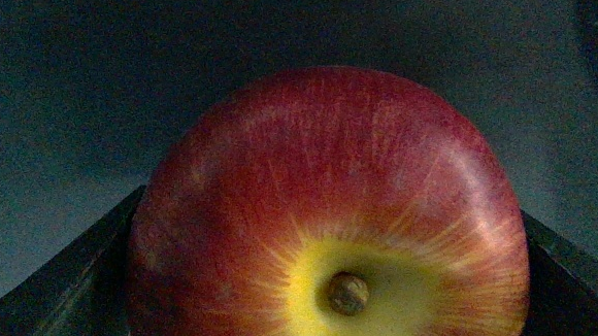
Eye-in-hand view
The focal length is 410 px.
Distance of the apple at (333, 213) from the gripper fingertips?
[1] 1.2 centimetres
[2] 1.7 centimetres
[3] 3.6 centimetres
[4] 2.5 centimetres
3
